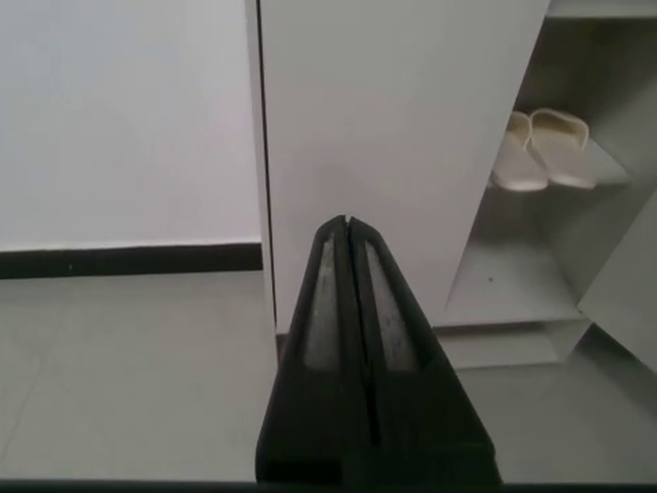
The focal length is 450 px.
**Question:** Compare the white slippers at (x=546, y=148) with point (x=234, y=162): which one is closer to the camera? Format: JSON
**Answer:** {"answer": "white slippers at (x=546, y=148)"}

**Question:** depth check: point (x=611, y=471) vs point (x=372, y=199), which is farther
Format: JSON
**Answer:** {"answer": "point (x=611, y=471)"}

**Question:** Estimate the camera's range to point (x=617, y=351). Give it in centimeters. Round it. Format: JSON
**Answer:** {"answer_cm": 80}

**Question:** Depth reading at point (x=69, y=295), in centimeters? Round it. Format: JSON
**Answer:** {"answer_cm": 81}

**Question:** i need the depth for point (x=167, y=154)
Give it in centimeters. Round it. Format: JSON
**Answer:** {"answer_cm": 70}

**Question:** Find the depth of point (x=23, y=380). Give it in centimeters. Round it. Format: JSON
**Answer:** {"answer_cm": 70}

**Question:** how far between point (x=167, y=154) and the white slippers at (x=546, y=148)
Give it in centimeters. Round it. Format: JSON
**Answer:** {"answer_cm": 55}

